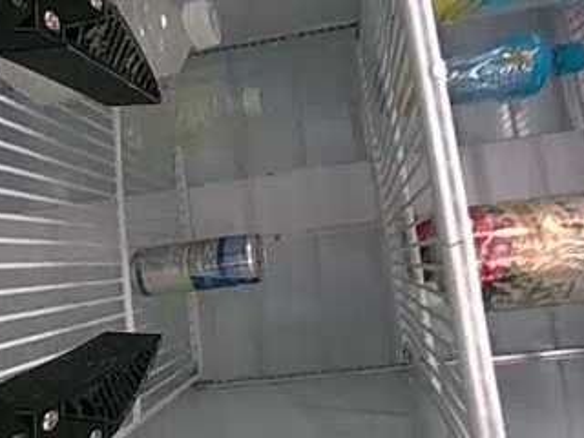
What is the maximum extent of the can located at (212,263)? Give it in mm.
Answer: 137mm end to end.
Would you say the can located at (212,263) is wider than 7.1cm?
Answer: No.
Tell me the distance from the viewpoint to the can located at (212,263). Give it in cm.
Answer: Close to 38.6cm.
